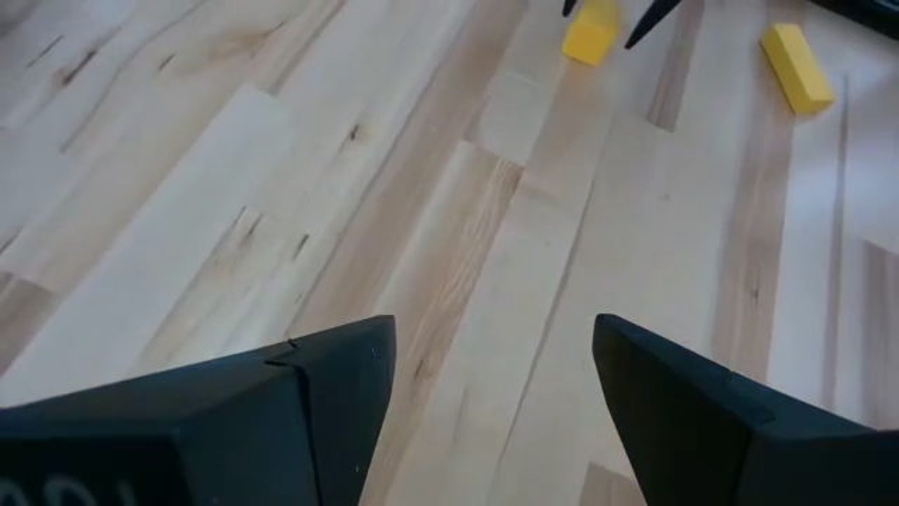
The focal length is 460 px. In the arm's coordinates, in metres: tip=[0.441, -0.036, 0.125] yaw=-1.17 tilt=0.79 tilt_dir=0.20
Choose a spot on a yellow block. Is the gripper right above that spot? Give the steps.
Yellow block: pixel (804, 83)
Going straight down, the gripper lands at: (423, 400)
Offset right in the image ≈ 0.280 m
Offset up in the image ≈ 0.232 m
Image right, in the arm's axes = (cos(yaw), sin(yaw)) = (cos(-1.17), sin(-1.17)) = (0.390, -0.921)
Image up, in the arm's axes = (-sin(yaw), cos(yaw)) = (0.921, 0.390)
Move = offset right × image right + offset up × image up = 0.280 × (0.390, -0.921) + 0.232 × (0.921, 0.390) = (0.323, -0.167) m
Goal = tip + move = (0.441, -0.036) + (0.323, -0.167) = (0.764, -0.203) m
Length of the move = √(0.323² + (-0.167)²) = 0.364 m
Lined up (within 0.02 m)? 0.364 ≥ 0.02, so no
